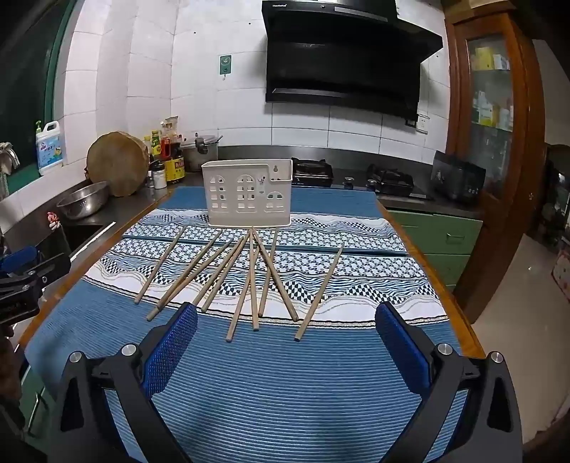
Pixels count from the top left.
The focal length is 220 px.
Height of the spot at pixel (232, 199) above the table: 66 mm
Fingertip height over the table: 132 mm
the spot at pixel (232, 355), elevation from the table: 0 mm
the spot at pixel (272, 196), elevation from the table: 70 mm
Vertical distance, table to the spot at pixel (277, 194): 75 mm
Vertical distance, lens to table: 232 mm
